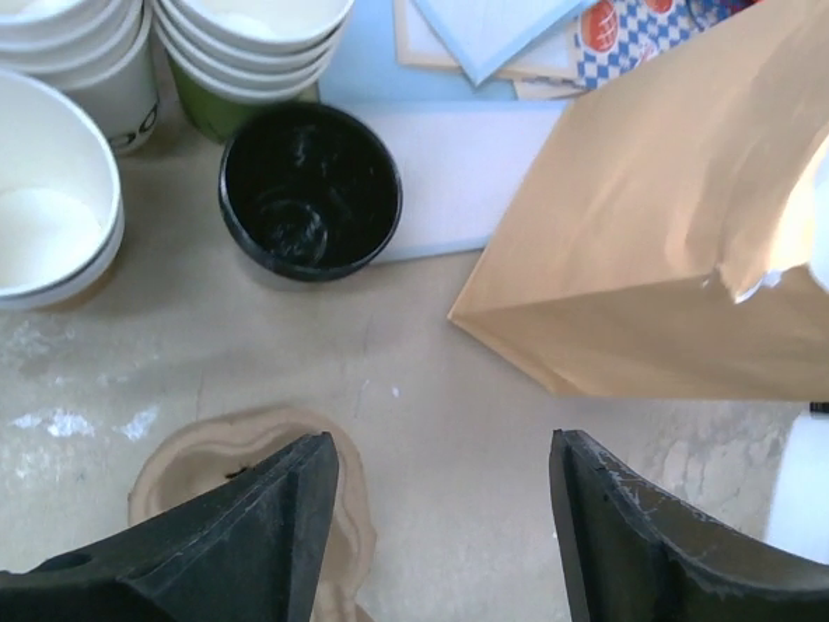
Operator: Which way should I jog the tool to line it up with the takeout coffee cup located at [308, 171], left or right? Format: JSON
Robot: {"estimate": "left"}
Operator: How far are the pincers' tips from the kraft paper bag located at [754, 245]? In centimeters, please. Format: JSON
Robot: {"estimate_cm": 13.2}
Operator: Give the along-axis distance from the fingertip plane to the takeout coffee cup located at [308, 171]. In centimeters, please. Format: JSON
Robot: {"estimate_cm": 22.8}
